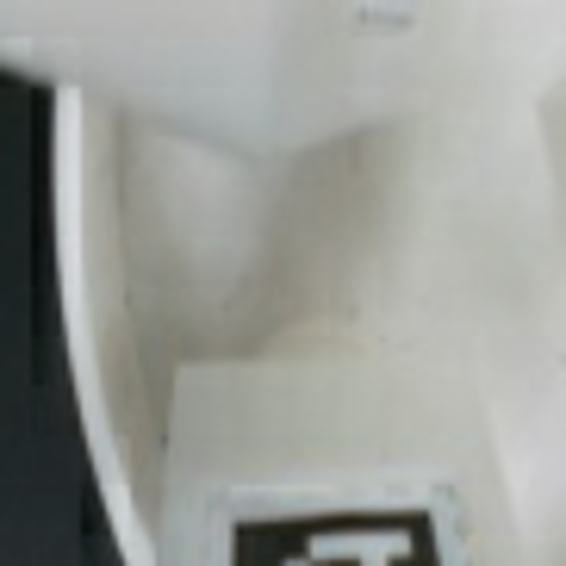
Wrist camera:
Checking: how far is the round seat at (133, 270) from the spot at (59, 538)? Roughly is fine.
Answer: 3 cm
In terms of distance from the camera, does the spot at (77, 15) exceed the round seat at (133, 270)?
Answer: no
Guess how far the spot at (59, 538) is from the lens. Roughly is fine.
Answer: 16 cm
